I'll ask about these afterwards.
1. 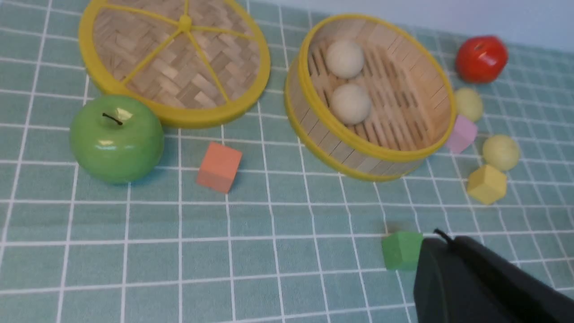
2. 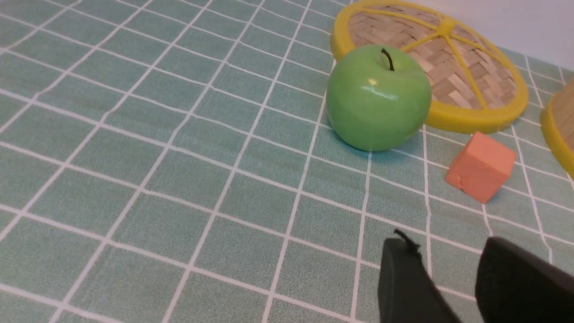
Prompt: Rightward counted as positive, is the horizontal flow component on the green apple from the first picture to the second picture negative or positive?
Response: Positive.

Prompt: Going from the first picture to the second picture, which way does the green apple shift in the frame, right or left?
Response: Right.

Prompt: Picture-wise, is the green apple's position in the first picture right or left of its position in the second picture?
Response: Left.

